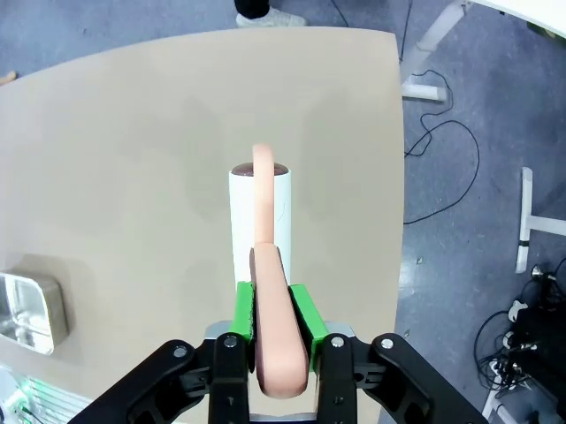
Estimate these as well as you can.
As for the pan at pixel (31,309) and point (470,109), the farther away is point (470,109).
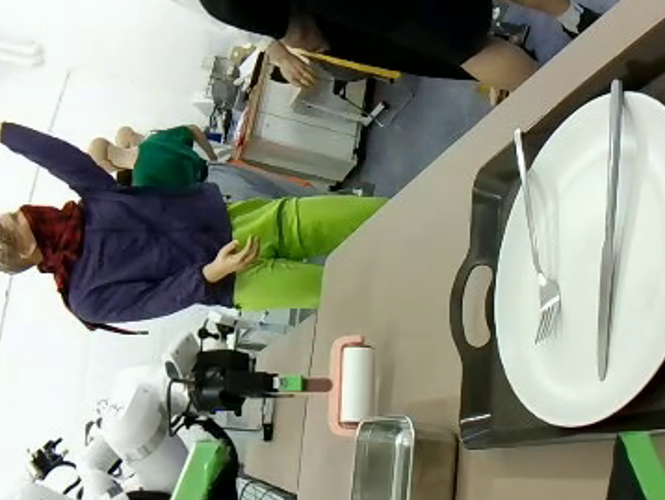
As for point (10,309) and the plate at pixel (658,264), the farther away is point (10,309).
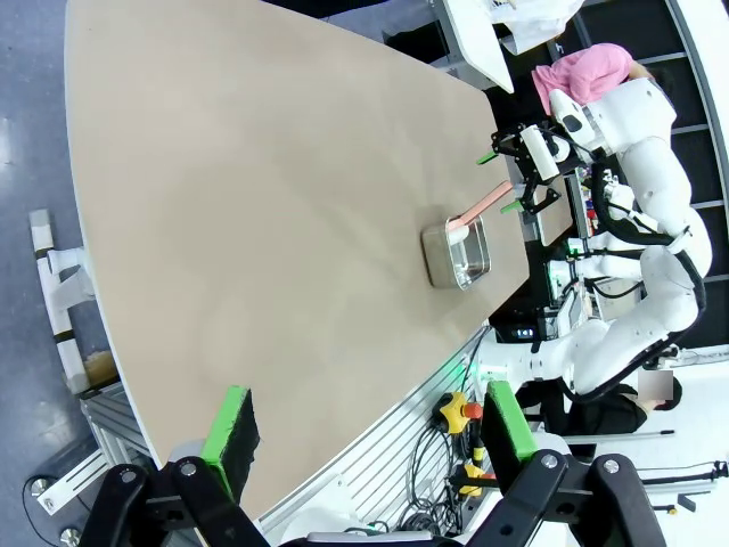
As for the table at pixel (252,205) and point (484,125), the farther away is point (484,125).
